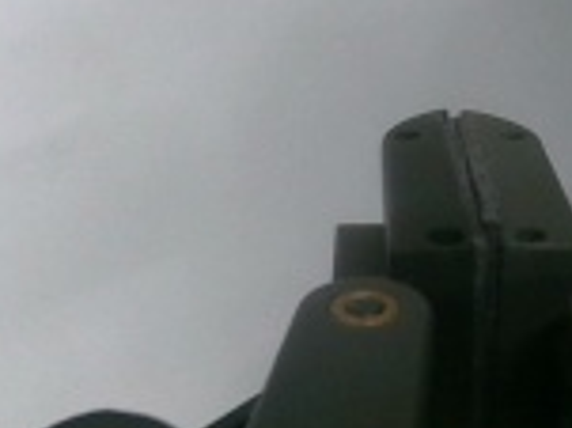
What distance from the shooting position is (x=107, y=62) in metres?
0.167

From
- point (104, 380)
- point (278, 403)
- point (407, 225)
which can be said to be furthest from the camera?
point (104, 380)

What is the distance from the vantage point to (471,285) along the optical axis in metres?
0.083

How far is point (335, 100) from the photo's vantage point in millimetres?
162

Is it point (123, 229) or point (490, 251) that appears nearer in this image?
point (490, 251)

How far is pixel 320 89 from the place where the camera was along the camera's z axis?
16.3 centimetres

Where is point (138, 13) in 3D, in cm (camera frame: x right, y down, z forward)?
(-2.9, -4.0, 16.9)

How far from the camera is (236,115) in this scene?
16.3 cm

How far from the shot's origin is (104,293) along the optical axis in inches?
6.26

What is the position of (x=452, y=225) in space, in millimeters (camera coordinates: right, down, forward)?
(18, 1, 88)

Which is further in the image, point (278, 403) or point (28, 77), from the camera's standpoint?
point (28, 77)

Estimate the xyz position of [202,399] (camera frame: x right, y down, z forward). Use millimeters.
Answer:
(-15, 34, 154)

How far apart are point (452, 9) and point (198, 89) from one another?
2.09 inches

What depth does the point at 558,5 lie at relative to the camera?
16.0 centimetres

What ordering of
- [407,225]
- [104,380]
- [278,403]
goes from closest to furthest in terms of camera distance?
[278,403] < [407,225] < [104,380]

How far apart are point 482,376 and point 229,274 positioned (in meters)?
0.079

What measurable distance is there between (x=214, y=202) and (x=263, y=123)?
18 mm

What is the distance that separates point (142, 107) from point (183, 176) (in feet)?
0.053

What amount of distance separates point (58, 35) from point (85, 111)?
0.017m

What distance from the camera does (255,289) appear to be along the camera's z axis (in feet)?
0.514

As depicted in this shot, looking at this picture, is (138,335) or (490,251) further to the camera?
(138,335)

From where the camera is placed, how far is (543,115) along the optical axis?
15.6 cm

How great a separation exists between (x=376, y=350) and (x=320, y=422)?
0.035 feet
